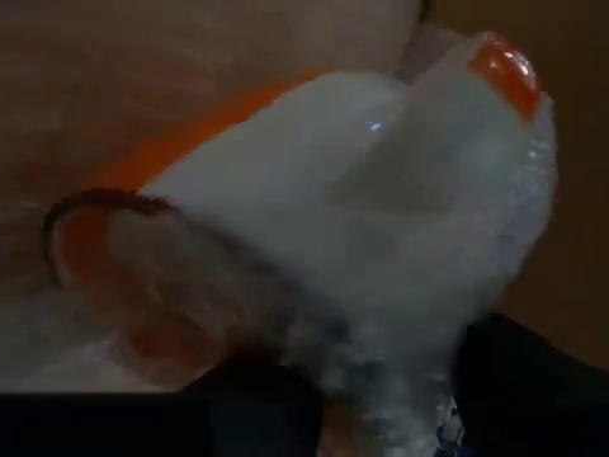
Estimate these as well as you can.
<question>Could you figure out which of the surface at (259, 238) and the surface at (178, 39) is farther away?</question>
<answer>The surface at (178, 39).</answer>
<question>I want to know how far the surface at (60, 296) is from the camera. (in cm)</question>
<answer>10.1 cm.</answer>
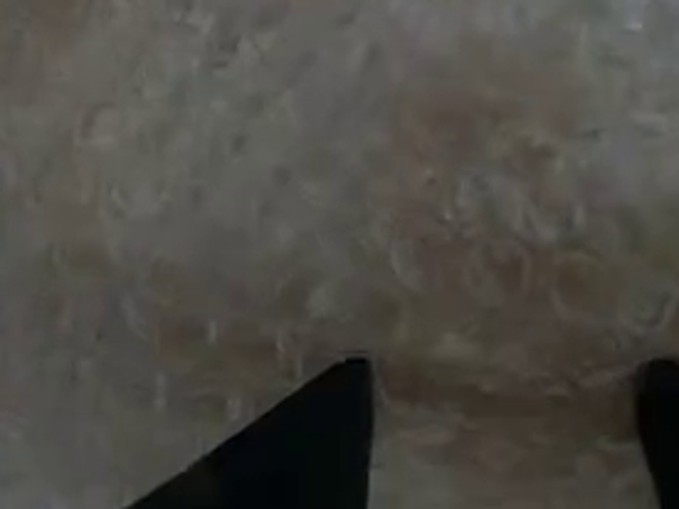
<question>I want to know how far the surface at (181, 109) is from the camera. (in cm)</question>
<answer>10.6 cm.</answer>
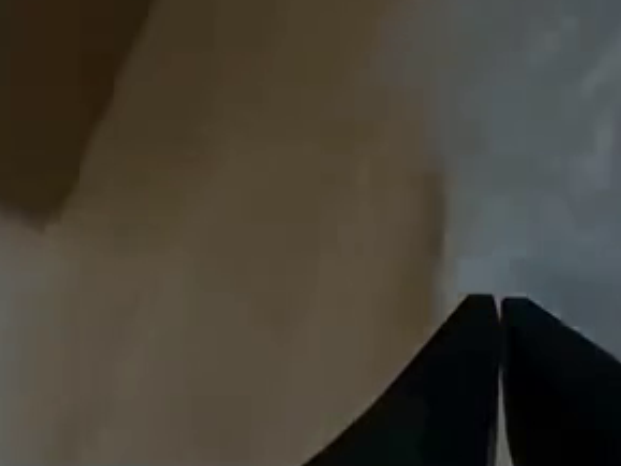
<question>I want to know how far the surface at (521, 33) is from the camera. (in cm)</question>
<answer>18.4 cm.</answer>
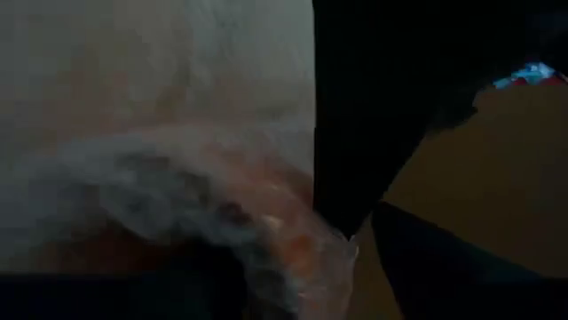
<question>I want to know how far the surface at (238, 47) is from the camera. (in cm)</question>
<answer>19.6 cm.</answer>
